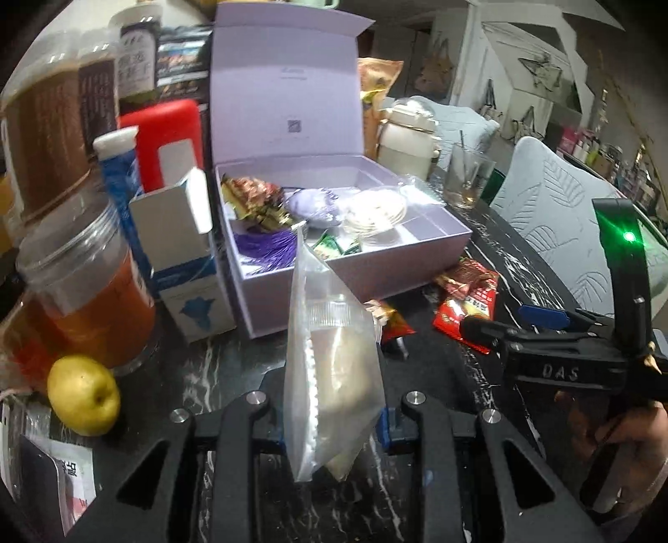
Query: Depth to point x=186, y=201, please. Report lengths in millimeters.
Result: 105 millimeters
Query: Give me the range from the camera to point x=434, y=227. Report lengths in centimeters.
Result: 27.6 centimeters
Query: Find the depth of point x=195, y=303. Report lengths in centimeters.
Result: 14.9 centimeters
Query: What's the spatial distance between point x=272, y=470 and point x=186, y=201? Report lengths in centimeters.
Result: 15.3 centimeters
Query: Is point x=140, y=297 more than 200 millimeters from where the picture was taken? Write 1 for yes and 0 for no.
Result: 0
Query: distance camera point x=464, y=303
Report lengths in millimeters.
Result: 224 millimeters
